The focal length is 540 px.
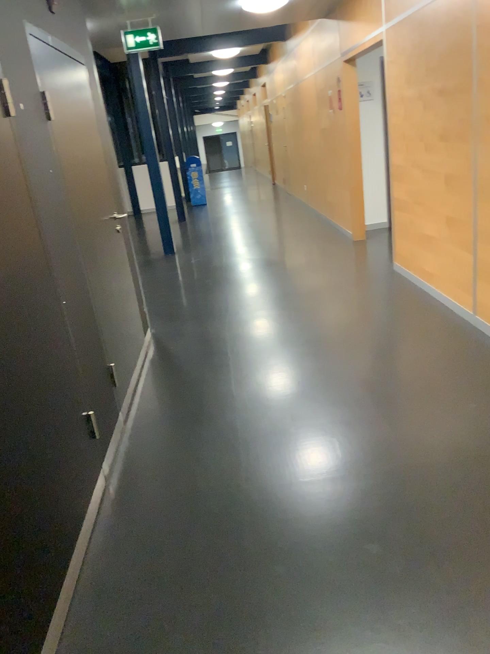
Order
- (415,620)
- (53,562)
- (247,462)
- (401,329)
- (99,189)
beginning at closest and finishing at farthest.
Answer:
1. (415,620)
2. (53,562)
3. (247,462)
4. (99,189)
5. (401,329)

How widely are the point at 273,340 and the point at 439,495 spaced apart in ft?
6.31

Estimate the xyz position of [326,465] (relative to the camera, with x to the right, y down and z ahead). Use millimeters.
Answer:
(361, 632, 2367)

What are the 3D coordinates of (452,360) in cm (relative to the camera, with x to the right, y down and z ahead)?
(120, 23, 313)

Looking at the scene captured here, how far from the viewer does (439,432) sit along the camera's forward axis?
2.49 meters

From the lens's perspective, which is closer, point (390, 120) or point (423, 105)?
point (423, 105)

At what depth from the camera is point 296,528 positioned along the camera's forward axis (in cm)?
202

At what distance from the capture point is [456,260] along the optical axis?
3578 millimetres

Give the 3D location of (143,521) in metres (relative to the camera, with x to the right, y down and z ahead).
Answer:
(-0.40, 0.81, 2.18)

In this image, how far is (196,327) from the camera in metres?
4.30

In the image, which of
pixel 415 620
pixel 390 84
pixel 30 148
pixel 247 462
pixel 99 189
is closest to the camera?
pixel 415 620

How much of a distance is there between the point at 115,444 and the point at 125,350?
1.08 m

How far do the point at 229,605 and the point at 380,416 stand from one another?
128 centimetres

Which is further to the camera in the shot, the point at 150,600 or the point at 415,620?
the point at 150,600

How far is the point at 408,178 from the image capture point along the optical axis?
438 cm

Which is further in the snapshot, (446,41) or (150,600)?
(446,41)

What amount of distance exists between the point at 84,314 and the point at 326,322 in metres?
1.96

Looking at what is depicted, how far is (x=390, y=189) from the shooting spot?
4.81m

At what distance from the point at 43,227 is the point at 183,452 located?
4.00 feet

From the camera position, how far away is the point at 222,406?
119 inches

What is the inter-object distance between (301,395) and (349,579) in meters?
1.32

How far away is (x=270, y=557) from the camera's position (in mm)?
1904

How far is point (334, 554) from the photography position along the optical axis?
1.87m
